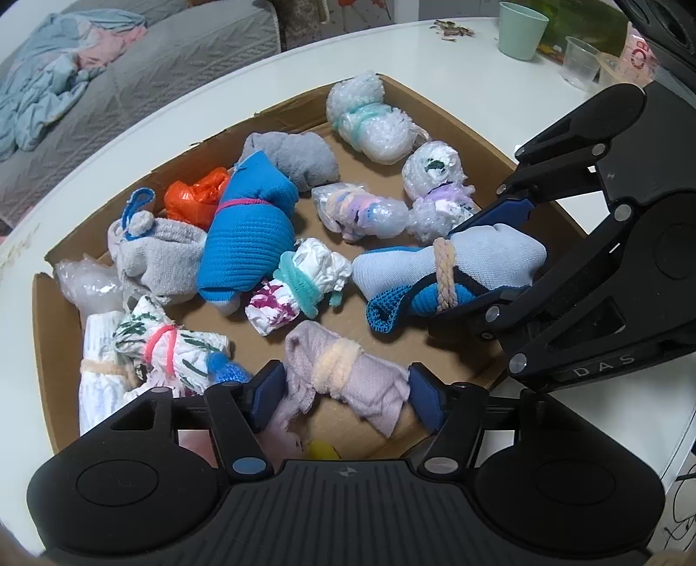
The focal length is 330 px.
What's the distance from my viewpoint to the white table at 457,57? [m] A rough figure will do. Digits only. 0.32
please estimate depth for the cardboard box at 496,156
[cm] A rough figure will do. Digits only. 17
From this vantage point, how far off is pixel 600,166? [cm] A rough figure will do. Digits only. 9
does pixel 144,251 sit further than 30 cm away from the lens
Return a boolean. False
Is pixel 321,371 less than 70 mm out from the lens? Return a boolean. False
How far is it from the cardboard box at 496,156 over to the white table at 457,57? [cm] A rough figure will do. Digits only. 28
